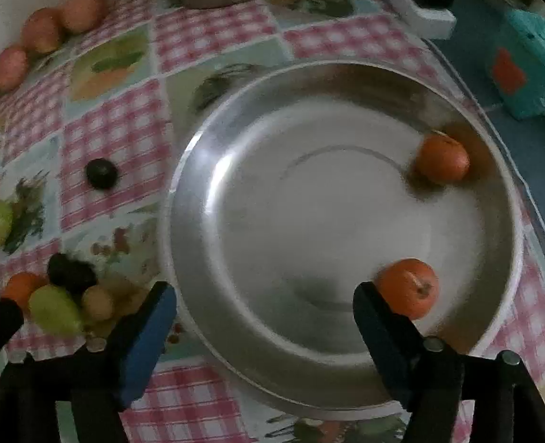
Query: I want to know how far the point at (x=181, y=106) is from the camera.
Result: ~22.7cm
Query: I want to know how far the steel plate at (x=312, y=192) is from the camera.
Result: ~19.6cm
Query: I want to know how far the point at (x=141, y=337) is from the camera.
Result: ~8.0cm
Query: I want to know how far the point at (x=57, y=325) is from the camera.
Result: ~15.9cm
